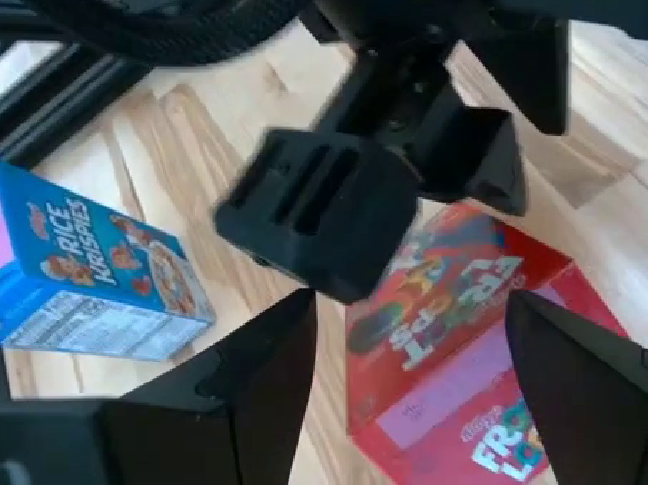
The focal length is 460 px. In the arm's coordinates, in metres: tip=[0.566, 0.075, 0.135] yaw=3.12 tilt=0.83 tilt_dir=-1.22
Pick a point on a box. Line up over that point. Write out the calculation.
Box: pixel (62, 278)
Going straight down, the gripper lands at: (493, 370)
Offset right in the image: about -0.163 m
Offset up in the image: about 0.032 m
Image right, in the arm's axes = (cos(yaw), sin(yaw)) = (cos(3.12), sin(3.12)) = (-1.000, 0.022)
Image up, in the arm's axes = (-sin(yaw), cos(yaw)) = (-0.022, -1.000)
Move = offset right * image right + offset up * image up = -0.163 * (-1.000, 0.022) + 0.032 * (-0.022, -1.000) = (0.162, -0.036) m
Target = tip + move = (0.566, 0.075) + (0.162, -0.036) = (0.728, 0.039) m
Distance to move = sqrt(0.162^2 + (-0.036)^2) = 0.166 m
Lined up already (within 0.02 m)? 0.166 >= 0.02, so no
